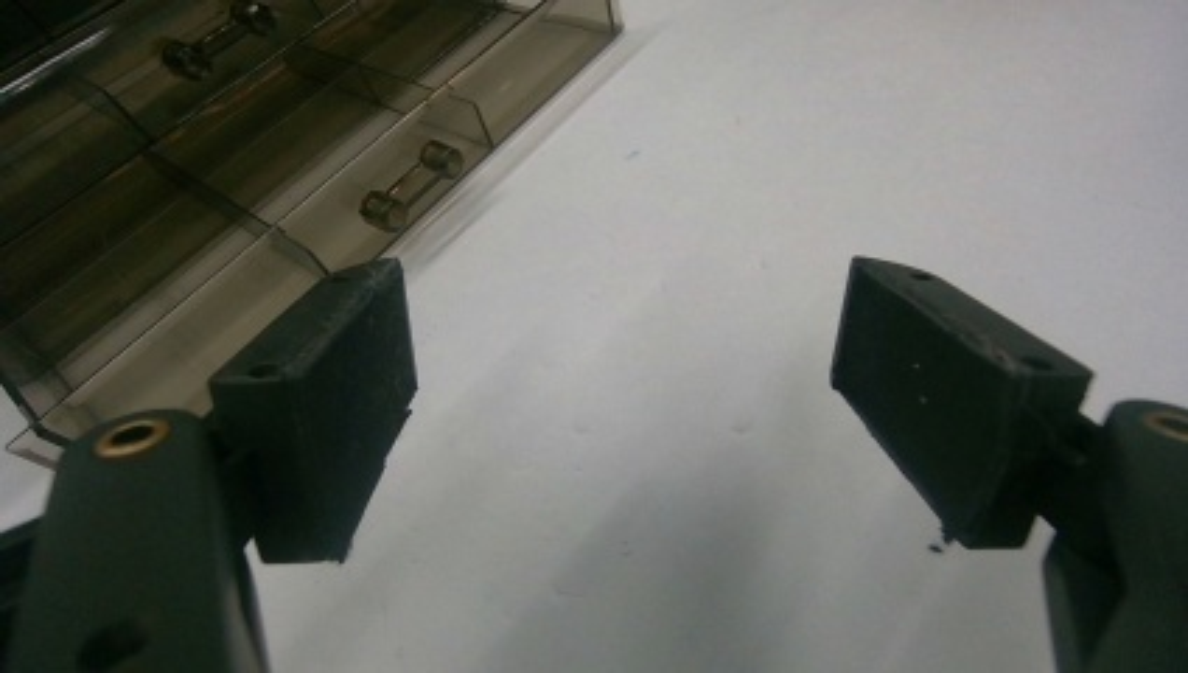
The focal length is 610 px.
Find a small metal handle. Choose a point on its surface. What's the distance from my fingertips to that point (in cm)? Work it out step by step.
Where the fingertips would meet: pixel (621, 310), depth: about 10.8 cm
Small metal handle: pixel (385, 206), depth: about 18.4 cm
Ahead = object depth - fingertip depth = 18.4 - 10.8 = 7.6 cm
Right of the fingertips: about -6.8 cm
Down from the fingertips: about -3.5 cm
Straight-line distance = sqrt(ahead^2 + right^2 + down^2) = sqrt(7.6^2 + (-6.8)^2 + (-3.5)^2) = 10.8 cm
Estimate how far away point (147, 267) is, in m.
0.212
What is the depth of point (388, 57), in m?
0.257
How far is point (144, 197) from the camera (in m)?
0.232
